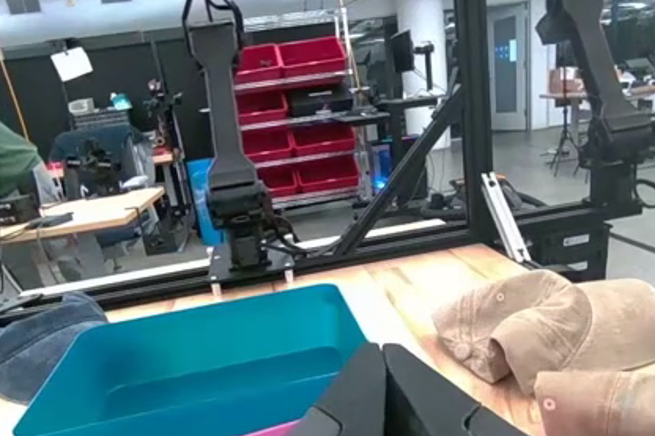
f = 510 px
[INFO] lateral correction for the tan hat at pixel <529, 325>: right
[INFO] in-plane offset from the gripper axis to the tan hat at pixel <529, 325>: 14.1 cm right, then 11.3 cm down
